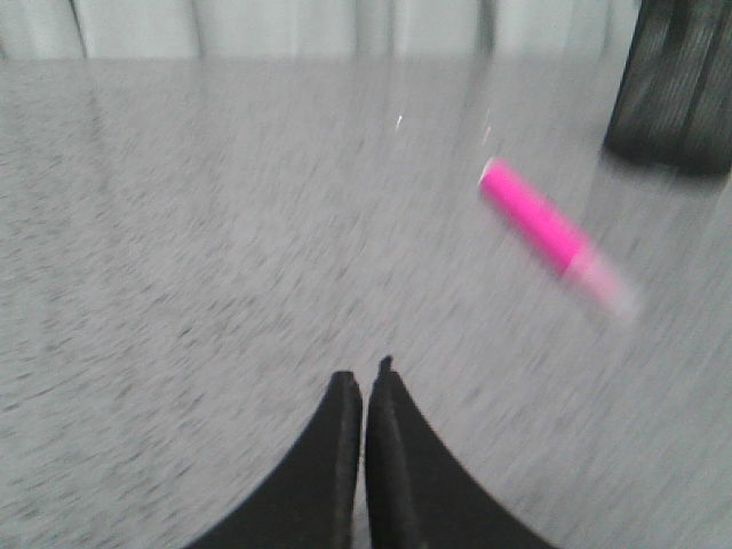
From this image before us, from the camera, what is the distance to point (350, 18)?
0.56 meters

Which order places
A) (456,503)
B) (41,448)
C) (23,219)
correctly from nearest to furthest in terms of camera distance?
(456,503) → (41,448) → (23,219)

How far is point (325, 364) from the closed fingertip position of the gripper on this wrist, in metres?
0.09

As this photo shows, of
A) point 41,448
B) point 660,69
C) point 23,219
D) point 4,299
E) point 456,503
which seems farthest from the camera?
point 660,69

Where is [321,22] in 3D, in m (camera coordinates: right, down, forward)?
(-0.043, -0.222, 0.549)

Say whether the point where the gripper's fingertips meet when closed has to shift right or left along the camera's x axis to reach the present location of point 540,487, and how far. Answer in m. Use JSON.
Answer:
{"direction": "right", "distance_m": 0.052}

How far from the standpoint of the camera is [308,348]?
8.48 inches

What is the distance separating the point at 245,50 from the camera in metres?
0.57

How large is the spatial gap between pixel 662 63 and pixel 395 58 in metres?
0.29

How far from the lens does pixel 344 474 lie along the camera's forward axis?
7.7 centimetres

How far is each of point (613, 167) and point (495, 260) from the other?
158 millimetres

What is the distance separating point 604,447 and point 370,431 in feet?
0.37

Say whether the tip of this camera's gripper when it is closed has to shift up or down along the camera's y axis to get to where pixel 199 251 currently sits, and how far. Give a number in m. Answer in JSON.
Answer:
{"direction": "up", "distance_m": 0.033}

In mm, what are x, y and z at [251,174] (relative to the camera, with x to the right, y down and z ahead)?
(-71, -48, 347)

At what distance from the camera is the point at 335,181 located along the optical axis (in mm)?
344

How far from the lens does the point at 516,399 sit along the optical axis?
198 mm

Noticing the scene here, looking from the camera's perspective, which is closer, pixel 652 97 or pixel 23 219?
pixel 23 219

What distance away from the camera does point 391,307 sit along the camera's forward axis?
0.24m

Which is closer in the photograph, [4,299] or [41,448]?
[41,448]

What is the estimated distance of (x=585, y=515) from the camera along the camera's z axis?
0.534 feet

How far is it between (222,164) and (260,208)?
67 millimetres

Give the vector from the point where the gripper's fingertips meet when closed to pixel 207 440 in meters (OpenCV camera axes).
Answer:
(-0.049, 0.026, 0.061)

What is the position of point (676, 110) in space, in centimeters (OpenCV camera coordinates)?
(19.3, -8.8, 35.5)

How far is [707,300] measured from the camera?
25.6cm

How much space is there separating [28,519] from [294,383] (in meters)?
0.09

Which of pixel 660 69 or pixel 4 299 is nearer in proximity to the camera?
pixel 4 299

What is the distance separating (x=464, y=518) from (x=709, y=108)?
14.36 inches
